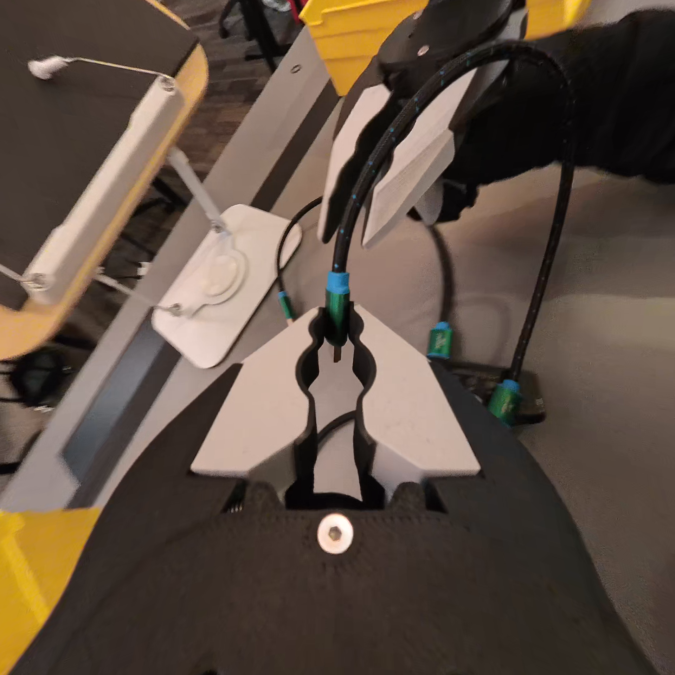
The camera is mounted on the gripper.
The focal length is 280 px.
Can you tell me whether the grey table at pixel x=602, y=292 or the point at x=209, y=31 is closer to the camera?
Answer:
grey table at pixel x=602, y=292
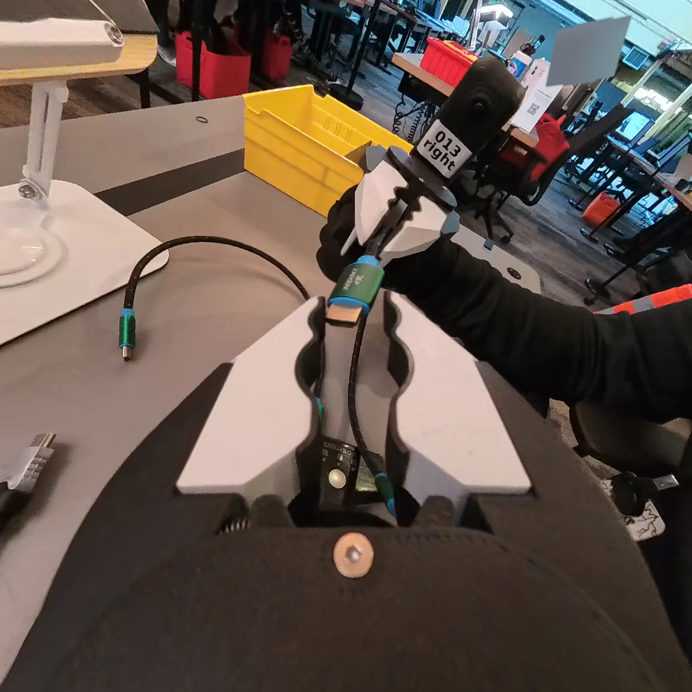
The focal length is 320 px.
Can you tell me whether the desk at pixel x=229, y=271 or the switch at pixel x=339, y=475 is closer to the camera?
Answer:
switch
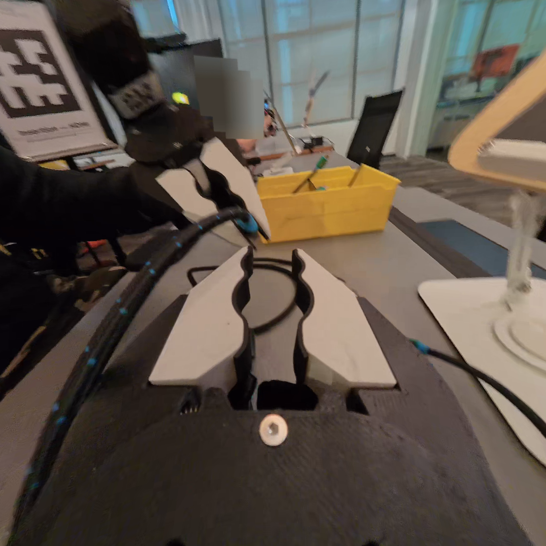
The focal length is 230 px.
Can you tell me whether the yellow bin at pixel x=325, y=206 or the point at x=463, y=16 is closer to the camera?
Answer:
yellow bin at pixel x=325, y=206
